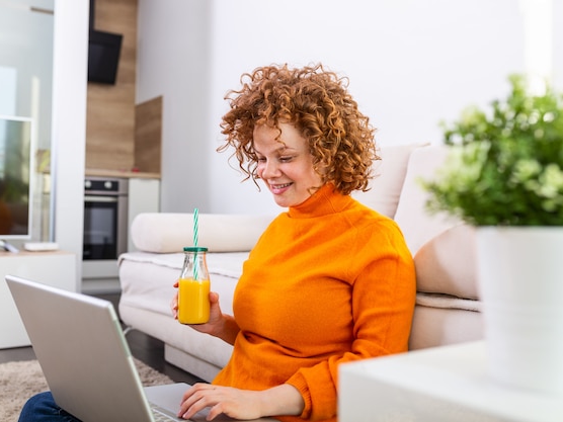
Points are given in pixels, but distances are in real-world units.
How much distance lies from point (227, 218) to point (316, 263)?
6.81 feet

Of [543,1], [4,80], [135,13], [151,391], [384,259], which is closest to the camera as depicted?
[384,259]

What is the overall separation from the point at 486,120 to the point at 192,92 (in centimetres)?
449

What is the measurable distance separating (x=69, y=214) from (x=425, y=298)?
3.24 meters

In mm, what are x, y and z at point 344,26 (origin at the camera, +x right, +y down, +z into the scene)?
(311, -906, 3206)

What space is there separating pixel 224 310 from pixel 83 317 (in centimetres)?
137

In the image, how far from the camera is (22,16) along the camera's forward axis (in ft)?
13.3

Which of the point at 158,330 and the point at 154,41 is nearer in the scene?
the point at 158,330

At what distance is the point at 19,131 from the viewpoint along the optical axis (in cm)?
359

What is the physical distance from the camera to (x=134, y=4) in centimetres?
596

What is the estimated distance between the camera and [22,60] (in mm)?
4022

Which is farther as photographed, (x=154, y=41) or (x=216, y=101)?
(x=154, y=41)

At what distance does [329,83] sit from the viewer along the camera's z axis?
4.00ft

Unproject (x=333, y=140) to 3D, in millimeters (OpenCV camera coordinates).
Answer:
(94, -128, 1181)

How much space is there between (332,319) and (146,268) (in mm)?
1855

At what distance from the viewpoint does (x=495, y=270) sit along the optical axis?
533mm

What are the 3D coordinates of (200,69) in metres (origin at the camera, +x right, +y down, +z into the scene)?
(-0.59, -1.03, 4.75)

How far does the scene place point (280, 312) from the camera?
114 centimetres

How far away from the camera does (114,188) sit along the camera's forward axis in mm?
5105

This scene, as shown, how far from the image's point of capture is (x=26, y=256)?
3.37 metres

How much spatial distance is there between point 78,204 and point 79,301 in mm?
3397

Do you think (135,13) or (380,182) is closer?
(380,182)

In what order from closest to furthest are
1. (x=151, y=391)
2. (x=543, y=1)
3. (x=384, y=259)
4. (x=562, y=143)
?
(x=562, y=143), (x=384, y=259), (x=151, y=391), (x=543, y=1)
